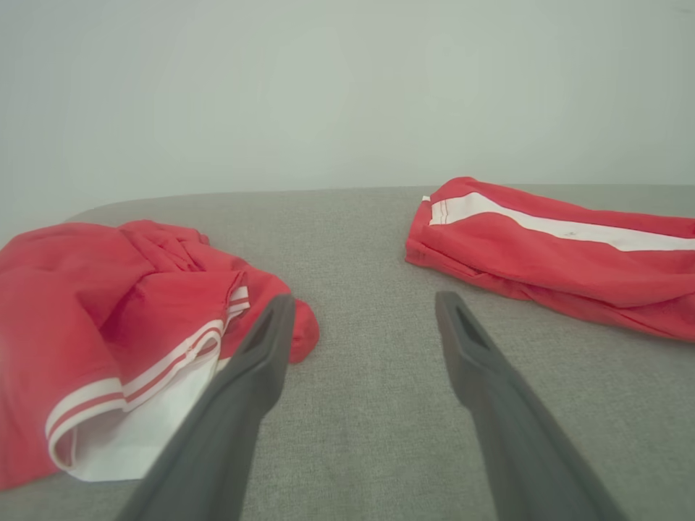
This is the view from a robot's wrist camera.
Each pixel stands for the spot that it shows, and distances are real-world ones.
Say how far the point at (622, 230) is from the point at (665, 57). Round it. Tell me briefly.

Somewhere around 21 in.

Camera-to-point at (622, 230) range? Round it. Answer in a sentence.

It's 13 in away.

Depth estimate for the point at (677, 433), please. Round it. Tell me briefly.

8 in or so.

Check whether the distance from the camera to the point at (268, 137) exceeds 14 in.

yep

is the point at (495, 400) behind the point at (534, 117) depth-wise

nope

What's the distance from my viewpoint to the point at (665, 57)? Round it. Tell me briefly.

Looks like 23 in.

